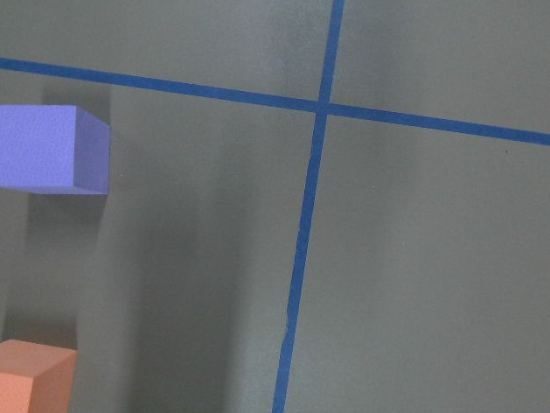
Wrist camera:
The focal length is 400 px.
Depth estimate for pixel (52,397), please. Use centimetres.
31.8 cm
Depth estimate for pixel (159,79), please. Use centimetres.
36.0 cm
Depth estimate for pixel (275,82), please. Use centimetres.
35.9 cm
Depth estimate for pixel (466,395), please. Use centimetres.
34.6 cm
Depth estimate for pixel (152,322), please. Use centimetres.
35.1 cm
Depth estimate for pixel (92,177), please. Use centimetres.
32.6 cm
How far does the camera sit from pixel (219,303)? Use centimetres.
35.2 cm
